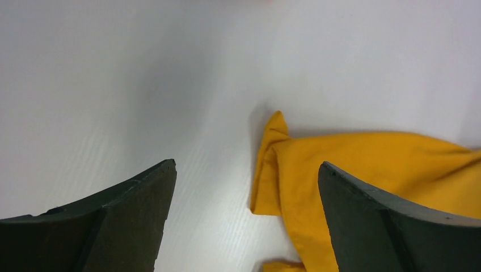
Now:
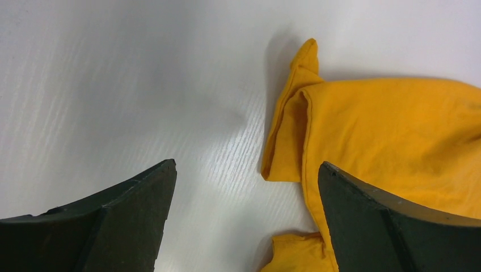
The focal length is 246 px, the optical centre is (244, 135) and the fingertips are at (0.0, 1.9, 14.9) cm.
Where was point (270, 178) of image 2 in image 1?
[256, 211]
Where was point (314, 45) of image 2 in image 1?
[280, 114]
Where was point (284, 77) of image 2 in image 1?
[261, 137]
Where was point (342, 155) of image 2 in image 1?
[312, 194]
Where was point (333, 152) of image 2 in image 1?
[305, 191]
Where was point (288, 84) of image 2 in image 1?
[264, 142]
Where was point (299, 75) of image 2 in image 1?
[270, 135]
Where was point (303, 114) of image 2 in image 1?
[276, 163]
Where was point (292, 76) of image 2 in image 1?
[266, 136]
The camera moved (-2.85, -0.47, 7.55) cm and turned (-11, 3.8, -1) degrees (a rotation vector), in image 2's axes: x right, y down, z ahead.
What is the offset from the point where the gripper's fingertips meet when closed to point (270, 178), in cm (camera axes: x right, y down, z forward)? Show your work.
Same point in image 1: (256, 211)
Lens distortion: small
With the camera's turn undone = (256, 211) rotated by (11, -3.8, 1) degrees = (239, 162)
Parallax in x = 239 − 270 = -31 px
Pixels from centre = 239 − 244 = -5 px
Depth = (focal length × move right − pixels from centre × move ahead) ÷ parallax = (246 × (-2.85) − (-5) × 7.55) ÷ (-31) = (-701.1 − (-37.75)) ÷ (-31) = -663.35 ÷ (-31) = 21.4 cm
Right of the camera = (x − centre x) × depth ÷ focal length = (270 − 244) × 21.4 ÷ 246 = 2.3 cm
Down from the camera = (y − centre y) × depth ÷ focal length = (178 − 135) × 21.4 ÷ 246 = 3.7 cm
Offset = (right, down, depth) − fingertips = (2.3, 3.7, 21.4) − (0.0, 1.9, 14.9) = (2.3, 1.8, 6.5) cm
Between the fingers? no
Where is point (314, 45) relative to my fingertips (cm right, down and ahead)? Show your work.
Same point in image 1: (280, 114)
Lens distortion: small
With the camera's turn undone = (280, 114) rotated by (11, -3.8, 1) degrees = (265, 66)
Parallax in x = 265 − 314 = -49 px
Pixels from centre = 265 − 244 = 21 px
Depth = (focal length × move right − pixels from centre × move ahead) ÷ parallax = (246 × (-2.85) − 21 × 7.55) ÷ (-49) = (-701.1 − 158.55) ÷ (-49) = -859.65 ÷ (-49) = 17.5 cm
Right of the camera ≈ 5.0 cm
Down from the camera ≈ -6.6 cm
Offset = (right, down, depth) − fingertips = (5.0, -6.6, 17.5) − (0.0, 1.9, 14.9) = (5.0, -8.5, 2.6) cm
Between the fingers? no
